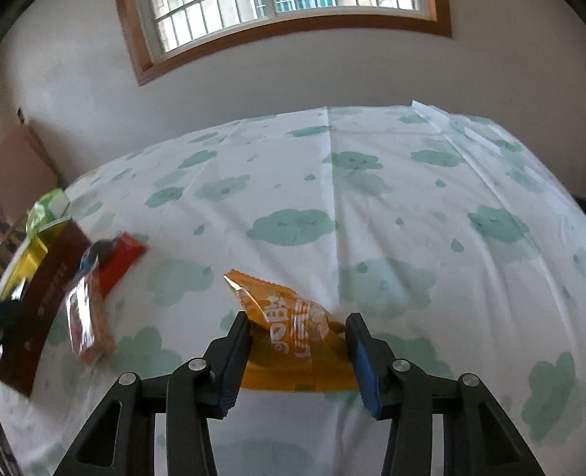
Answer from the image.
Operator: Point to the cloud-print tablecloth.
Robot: <376, 208>
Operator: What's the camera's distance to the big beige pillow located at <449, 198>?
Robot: not in this picture
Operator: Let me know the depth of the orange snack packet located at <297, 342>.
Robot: 0.094 meters
